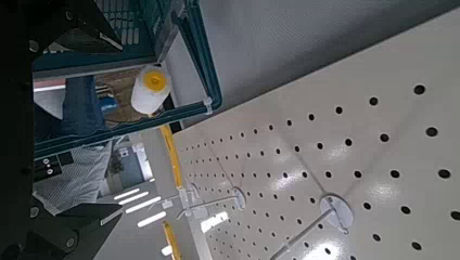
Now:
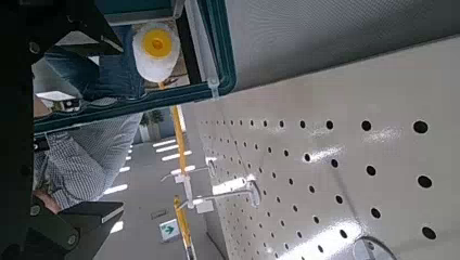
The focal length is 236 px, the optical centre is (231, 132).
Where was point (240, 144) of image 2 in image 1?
[222, 159]
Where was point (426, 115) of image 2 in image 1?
[340, 102]
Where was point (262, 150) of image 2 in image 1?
[242, 157]
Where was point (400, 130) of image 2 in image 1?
[330, 115]
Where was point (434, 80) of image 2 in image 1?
[339, 83]
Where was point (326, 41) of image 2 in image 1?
[277, 70]
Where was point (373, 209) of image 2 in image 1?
[326, 172]
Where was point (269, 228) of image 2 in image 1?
[256, 225]
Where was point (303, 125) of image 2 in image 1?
[271, 127]
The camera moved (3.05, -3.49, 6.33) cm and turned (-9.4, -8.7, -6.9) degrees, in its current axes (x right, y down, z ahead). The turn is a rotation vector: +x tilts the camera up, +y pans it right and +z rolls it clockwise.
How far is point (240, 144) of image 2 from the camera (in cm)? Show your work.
Match in image 1: (222, 159)
Lens distortion: small
With the camera's turn undone = (222, 159) rotated by (9.4, 8.7, 6.9) degrees = (257, 121)
Disparity in y = 121 - 144 = -23 px
Pixels from centre = 121 - 132 = -11 px
Depth = (focal length * move down - pixels from centre * move ahead) / disparity = (236 * (-3.49) - (-11) * 6.33) / (-23) = (-823.64 - (-69.63)) / (-23) = -754.01 / (-23) = 32.8 cm
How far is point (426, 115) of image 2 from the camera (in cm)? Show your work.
Match in image 1: (340, 102)
Lens distortion: small
With the camera's turn undone = (340, 102) rotated by (9.4, 8.7, 6.9) degrees = (397, 74)
Disparity in y = 74 - 115 = -41 px
Pixels from centre = 74 - 132 = -58 px
Depth = (focal length * move down - pixels from centre * move ahead) / disparity = (236 * (-3.49) - (-58) * 6.33) / (-41) = (-823.64 - (-367.14)) / (-41) = -456.5 / (-41) = 11.1 cm
